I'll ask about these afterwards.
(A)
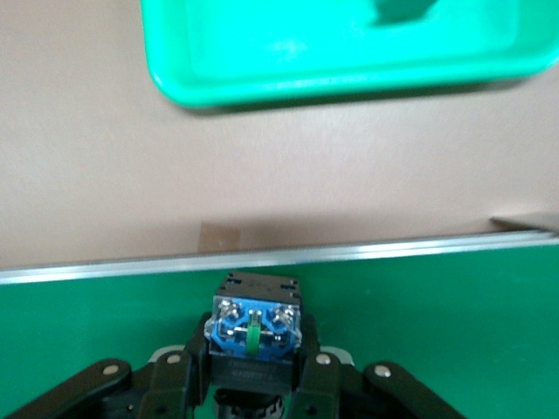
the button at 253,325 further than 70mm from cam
yes
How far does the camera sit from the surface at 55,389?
approx. 100mm
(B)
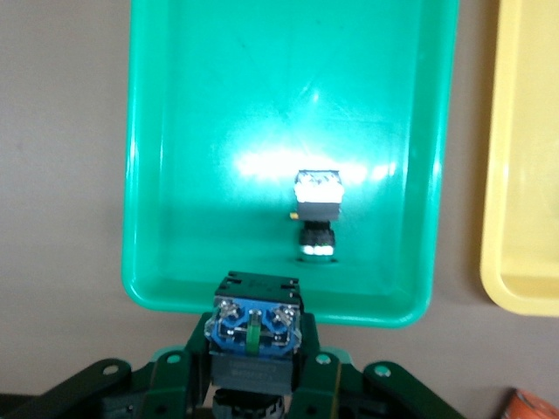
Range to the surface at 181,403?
approx. 89mm
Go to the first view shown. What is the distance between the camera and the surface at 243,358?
approx. 123mm
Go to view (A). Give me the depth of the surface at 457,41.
approx. 212mm
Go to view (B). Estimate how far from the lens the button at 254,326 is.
approx. 126mm
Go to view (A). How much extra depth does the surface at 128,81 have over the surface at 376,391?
approx. 132mm
